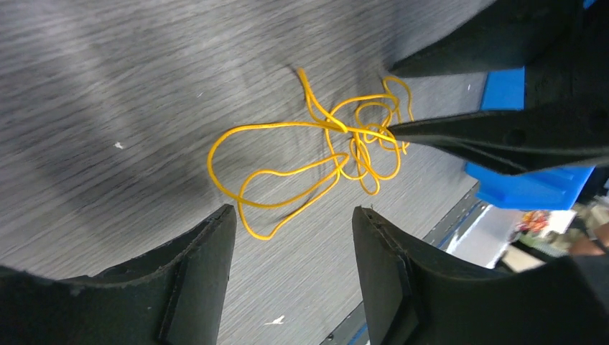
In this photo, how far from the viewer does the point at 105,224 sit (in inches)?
4.94

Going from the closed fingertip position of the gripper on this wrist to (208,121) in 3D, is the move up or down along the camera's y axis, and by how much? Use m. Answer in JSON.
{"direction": "up", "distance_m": 0.041}

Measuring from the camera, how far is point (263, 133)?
0.160 m

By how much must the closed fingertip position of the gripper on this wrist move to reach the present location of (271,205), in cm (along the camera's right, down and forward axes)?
(-1.6, 0.1, 3.2)

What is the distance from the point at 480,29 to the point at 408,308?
0.485 ft

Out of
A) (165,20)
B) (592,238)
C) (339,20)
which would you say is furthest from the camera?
(592,238)

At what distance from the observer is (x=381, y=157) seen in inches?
9.78

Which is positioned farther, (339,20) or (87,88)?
(339,20)

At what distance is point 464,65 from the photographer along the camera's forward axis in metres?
0.189

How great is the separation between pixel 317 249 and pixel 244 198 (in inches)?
3.81

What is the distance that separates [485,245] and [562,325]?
82.1 cm

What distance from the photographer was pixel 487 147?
16.9 cm

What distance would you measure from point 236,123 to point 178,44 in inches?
1.69

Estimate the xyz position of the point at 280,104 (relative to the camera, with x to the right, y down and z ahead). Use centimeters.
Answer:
(-1.2, -3.5, 15.9)

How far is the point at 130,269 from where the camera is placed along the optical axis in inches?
2.89

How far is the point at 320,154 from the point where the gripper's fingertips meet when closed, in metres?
0.057

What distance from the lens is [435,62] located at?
7.42 inches

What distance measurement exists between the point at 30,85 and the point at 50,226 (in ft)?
0.167

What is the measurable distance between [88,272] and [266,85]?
0.113m

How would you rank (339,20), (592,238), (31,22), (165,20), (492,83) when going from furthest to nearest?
(592,238), (492,83), (339,20), (165,20), (31,22)

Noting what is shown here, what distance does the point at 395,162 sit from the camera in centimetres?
26.7

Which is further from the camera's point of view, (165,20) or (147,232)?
(147,232)

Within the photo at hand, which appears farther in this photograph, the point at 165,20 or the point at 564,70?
the point at 564,70

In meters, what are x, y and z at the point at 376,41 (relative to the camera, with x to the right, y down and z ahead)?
(0.044, -0.080, 0.187)

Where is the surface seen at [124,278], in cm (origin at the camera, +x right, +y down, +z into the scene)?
(-3.8, 2.2, 6.5)

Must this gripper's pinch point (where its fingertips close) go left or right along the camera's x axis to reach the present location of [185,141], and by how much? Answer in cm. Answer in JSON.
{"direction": "left", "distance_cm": 4.8}

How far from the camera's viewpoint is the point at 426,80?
0.801 feet
